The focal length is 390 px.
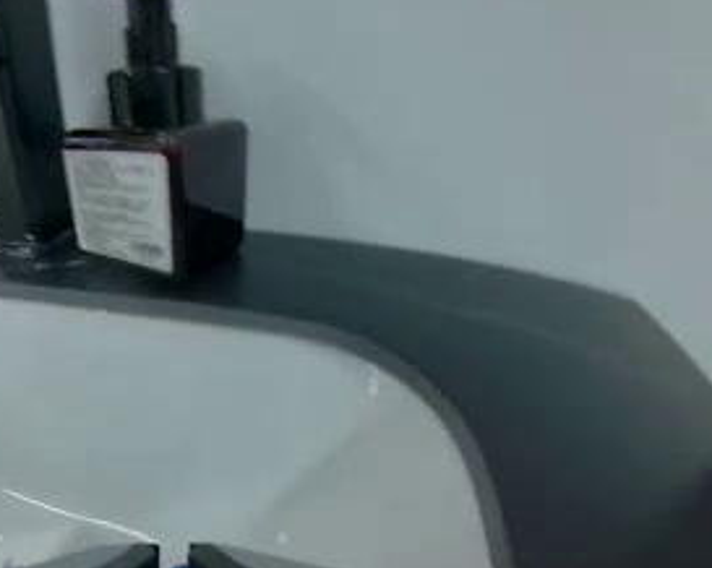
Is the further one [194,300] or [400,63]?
[400,63]

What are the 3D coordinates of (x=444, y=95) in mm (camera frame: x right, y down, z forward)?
(56, -107, 236)

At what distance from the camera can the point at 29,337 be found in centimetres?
14.3

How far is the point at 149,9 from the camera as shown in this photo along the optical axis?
14.1 cm

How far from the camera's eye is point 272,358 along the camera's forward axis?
158mm

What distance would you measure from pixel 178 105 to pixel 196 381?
12.4 centimetres

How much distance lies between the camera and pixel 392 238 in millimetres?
272

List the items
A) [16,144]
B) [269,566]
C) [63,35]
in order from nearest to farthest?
[269,566] → [16,144] → [63,35]

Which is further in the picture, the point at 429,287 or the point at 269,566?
the point at 429,287

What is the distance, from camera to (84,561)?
64 millimetres

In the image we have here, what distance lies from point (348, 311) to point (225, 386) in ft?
0.20

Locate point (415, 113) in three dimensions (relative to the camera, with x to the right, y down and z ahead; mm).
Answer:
(39, -98, 239)

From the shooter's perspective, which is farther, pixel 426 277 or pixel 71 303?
pixel 426 277

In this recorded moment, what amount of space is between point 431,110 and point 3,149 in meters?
0.23

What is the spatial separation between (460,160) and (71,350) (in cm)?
24.4

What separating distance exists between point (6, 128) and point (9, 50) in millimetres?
39

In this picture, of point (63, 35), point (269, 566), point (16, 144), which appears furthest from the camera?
point (63, 35)

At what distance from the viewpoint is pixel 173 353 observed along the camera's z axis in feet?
0.50

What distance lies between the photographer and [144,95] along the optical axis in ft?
0.48

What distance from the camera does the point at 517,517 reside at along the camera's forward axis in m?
0.11

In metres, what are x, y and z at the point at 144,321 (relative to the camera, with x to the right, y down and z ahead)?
(-0.087, 0.015, 0.149)

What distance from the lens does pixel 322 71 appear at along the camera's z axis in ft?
0.73

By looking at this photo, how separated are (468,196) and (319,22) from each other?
133 millimetres
